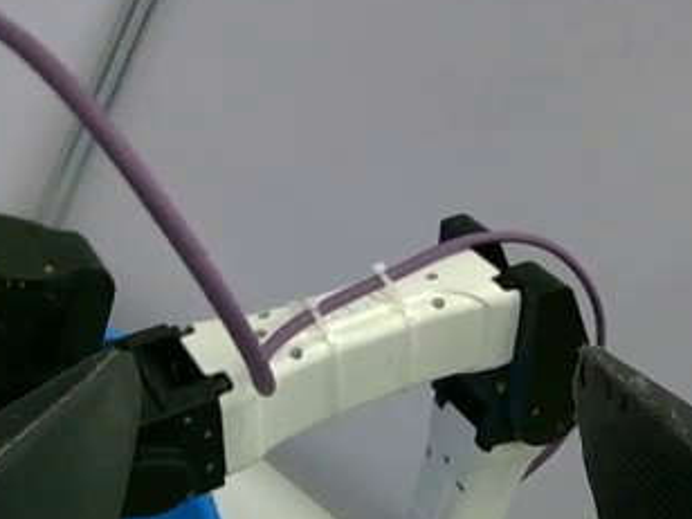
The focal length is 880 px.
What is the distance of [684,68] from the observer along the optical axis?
0.857 m

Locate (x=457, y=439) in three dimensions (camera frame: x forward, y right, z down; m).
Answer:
(0.567, 0.071, 0.116)

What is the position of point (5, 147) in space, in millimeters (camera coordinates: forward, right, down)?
(1120, -437, -144)

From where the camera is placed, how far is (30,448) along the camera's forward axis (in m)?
0.101

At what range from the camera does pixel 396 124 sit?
1.004 meters

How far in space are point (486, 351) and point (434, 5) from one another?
1.937ft

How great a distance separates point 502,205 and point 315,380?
0.554 meters

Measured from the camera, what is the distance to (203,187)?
1136 mm

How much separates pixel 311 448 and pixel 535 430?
56.6 centimetres

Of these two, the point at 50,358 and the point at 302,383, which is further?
the point at 302,383

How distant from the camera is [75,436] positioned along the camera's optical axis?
0.116m

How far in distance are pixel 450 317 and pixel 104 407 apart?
0.350 m

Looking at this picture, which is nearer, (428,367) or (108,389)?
(108,389)

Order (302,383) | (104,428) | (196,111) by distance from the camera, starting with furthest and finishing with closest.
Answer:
1. (196,111)
2. (302,383)
3. (104,428)

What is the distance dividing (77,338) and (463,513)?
1.047ft

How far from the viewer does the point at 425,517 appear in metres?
0.601

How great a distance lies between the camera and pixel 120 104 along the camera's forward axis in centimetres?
120.5

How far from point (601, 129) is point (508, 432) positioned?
0.461 metres

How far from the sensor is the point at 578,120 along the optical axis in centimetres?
90.7

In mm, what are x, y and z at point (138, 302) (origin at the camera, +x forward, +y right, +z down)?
(1193, -283, 58)

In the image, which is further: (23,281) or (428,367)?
(428,367)

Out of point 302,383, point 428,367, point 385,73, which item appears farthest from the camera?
point 385,73

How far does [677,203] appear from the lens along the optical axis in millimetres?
865
